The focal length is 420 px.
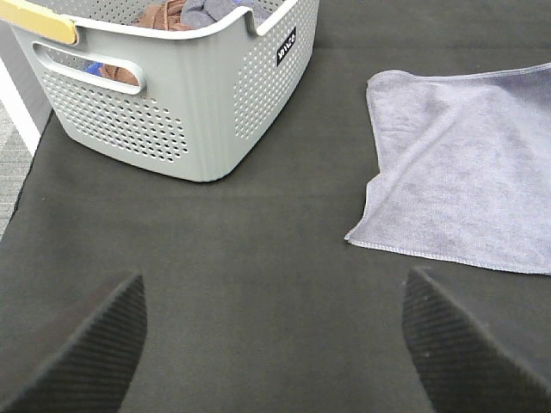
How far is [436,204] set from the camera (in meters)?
0.47

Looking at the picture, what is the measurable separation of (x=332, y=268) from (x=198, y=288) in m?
0.13

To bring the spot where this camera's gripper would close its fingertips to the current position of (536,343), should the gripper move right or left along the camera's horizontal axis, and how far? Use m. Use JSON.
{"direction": "right", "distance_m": 0.049}

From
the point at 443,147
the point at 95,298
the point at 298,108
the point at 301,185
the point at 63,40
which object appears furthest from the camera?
the point at 298,108

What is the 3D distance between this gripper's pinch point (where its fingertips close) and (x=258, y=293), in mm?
284

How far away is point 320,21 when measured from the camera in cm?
75.2

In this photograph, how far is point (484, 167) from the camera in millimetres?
510

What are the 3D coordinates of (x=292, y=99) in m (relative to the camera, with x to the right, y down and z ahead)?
(0.026, -0.125, 0.600)

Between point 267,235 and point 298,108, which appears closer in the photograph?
point 267,235

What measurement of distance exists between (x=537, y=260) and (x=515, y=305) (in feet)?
0.21

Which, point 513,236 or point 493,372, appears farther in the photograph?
point 513,236

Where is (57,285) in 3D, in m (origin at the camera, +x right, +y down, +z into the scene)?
(-0.202, 0.091, 0.400)

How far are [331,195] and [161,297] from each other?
21.0 centimetres

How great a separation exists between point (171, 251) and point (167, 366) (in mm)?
113

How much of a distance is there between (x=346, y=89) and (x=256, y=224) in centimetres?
27.7

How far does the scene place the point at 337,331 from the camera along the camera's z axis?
1.226 ft

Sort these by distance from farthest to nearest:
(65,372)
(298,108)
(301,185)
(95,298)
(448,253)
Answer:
1. (298,108)
2. (301,185)
3. (448,253)
4. (95,298)
5. (65,372)

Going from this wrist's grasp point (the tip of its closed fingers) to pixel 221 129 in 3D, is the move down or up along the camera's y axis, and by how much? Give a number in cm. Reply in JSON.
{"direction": "up", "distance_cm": 9.1}

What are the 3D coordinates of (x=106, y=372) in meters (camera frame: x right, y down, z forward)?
(-0.037, 0.041, 0.095)

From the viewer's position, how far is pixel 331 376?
34.8 centimetres

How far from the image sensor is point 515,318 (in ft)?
1.26

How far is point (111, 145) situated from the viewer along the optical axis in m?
0.48

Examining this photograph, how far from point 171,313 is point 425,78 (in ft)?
1.60

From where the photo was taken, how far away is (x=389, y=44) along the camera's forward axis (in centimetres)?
70.3

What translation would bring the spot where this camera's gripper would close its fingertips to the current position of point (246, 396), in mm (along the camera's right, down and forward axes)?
(-21, 133, 217)

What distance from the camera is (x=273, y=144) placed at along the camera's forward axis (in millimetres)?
536

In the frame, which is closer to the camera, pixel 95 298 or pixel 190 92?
pixel 95 298
